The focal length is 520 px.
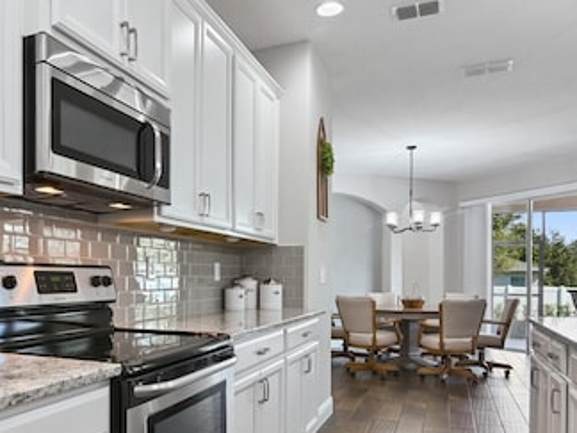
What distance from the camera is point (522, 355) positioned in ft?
25.6

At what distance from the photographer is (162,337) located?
185cm

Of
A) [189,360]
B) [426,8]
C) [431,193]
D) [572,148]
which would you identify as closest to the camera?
[189,360]

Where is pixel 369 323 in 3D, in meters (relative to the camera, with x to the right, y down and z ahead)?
(0.87, 1.20, 5.91)

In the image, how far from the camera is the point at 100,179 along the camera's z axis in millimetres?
1668

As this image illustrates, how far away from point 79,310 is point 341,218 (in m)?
7.47

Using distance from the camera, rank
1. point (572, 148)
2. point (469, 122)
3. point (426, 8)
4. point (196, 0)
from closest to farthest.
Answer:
point (196, 0)
point (426, 8)
point (469, 122)
point (572, 148)

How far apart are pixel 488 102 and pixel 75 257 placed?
4.50m

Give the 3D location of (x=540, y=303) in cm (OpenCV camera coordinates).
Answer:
(360, 132, 820)

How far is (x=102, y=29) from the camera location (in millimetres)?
1722

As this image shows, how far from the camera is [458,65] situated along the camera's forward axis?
447 cm

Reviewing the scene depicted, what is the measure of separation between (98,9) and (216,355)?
122 cm

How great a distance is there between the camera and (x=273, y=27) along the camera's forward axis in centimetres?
362

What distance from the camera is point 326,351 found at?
392 centimetres

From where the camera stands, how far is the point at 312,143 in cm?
383

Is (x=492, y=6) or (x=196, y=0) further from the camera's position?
(x=492, y=6)

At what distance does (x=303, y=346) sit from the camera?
312cm

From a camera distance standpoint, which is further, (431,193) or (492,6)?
(431,193)

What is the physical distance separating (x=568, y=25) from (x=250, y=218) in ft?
8.15

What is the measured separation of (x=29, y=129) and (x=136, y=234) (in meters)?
1.13

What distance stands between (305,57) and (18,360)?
3.09 metres

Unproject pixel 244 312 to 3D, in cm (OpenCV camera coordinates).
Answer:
(-28, 60, 317)

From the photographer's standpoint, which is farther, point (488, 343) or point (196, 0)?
point (488, 343)
